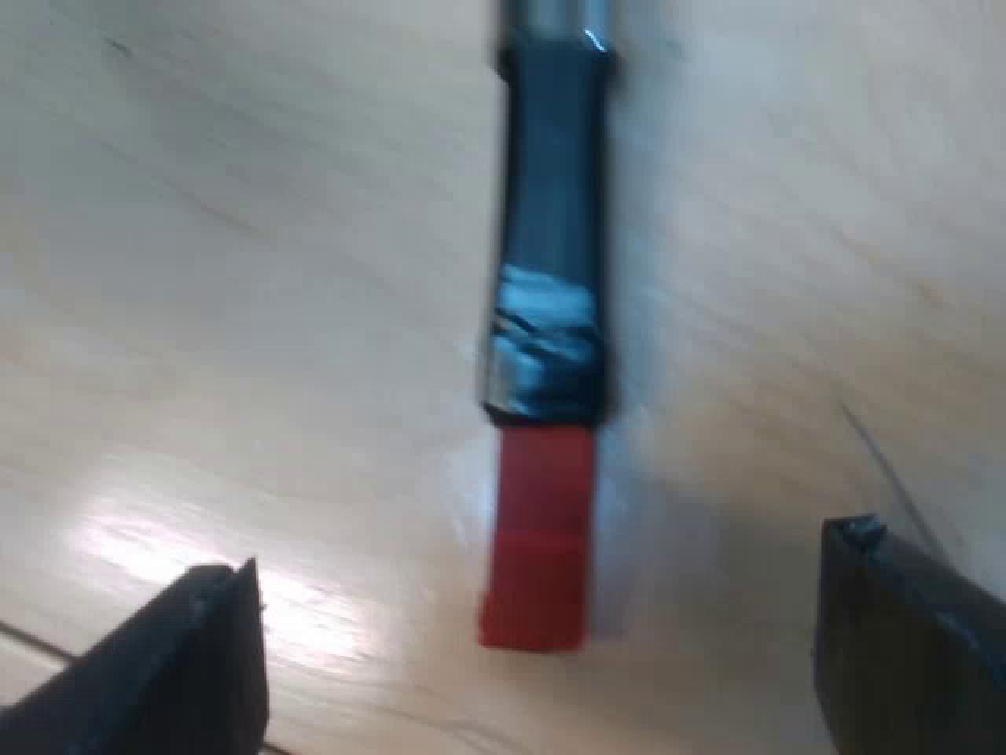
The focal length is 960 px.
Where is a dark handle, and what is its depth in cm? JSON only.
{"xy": [550, 236], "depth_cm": 18.4}
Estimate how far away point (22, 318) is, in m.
0.224
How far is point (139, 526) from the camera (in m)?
0.220
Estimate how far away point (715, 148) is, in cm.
21.2
